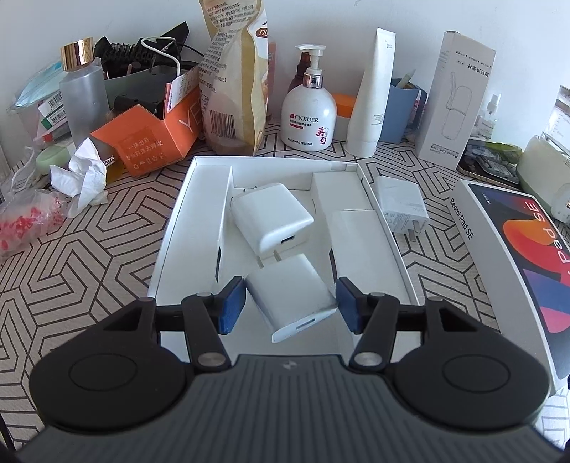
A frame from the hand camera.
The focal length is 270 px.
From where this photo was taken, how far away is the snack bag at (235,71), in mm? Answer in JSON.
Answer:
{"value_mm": 230}
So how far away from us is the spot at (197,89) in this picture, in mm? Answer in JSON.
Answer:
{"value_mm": 327}
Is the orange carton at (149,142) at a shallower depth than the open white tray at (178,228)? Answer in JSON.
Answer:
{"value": false}
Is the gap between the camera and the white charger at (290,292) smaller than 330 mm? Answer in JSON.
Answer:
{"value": true}
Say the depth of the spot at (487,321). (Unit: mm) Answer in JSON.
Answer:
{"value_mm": 183}
